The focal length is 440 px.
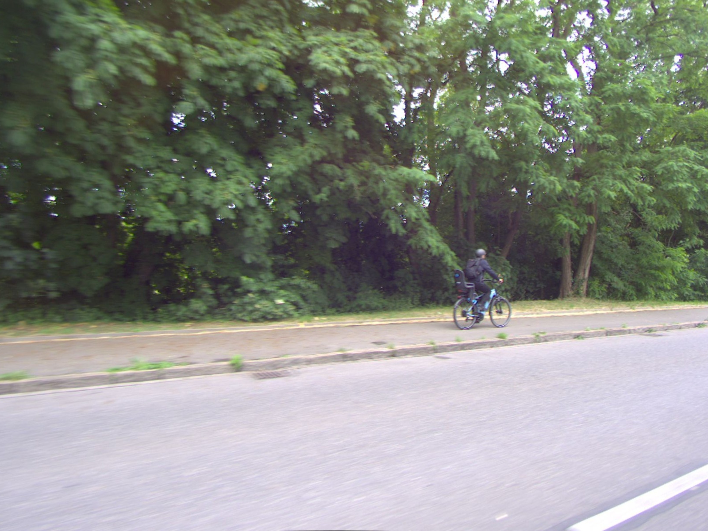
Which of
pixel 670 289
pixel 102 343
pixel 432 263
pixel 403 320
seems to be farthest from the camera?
pixel 670 289

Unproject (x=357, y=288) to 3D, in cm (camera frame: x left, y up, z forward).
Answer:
(-9, -74, 1479)

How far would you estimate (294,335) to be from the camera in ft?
27.0

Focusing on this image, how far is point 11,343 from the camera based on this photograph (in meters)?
6.50

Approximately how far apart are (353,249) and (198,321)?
734 cm

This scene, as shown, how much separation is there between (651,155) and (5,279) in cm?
1831

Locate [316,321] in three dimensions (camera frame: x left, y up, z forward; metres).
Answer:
(0.85, -1.22, 9.77)

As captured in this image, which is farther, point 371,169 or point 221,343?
point 371,169

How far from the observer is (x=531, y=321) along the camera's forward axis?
37.7ft

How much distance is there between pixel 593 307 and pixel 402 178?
9.27 meters

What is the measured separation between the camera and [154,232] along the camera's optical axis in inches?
452

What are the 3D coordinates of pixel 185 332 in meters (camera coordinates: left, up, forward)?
(3.14, -1.20, 7.97)

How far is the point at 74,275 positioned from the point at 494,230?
1614cm

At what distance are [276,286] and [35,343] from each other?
5114mm

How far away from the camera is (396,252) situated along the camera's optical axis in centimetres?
1803

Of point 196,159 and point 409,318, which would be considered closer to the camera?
point 196,159

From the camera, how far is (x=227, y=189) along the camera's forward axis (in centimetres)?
852

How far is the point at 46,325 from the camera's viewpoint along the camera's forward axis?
7.64m

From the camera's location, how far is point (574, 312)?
14028mm

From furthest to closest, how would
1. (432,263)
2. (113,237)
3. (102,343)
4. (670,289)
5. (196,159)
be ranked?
1. (670,289)
2. (432,263)
3. (113,237)
4. (196,159)
5. (102,343)

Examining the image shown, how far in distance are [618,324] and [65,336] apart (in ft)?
42.0

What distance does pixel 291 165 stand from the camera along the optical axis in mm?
9269

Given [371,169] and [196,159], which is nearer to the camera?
[196,159]
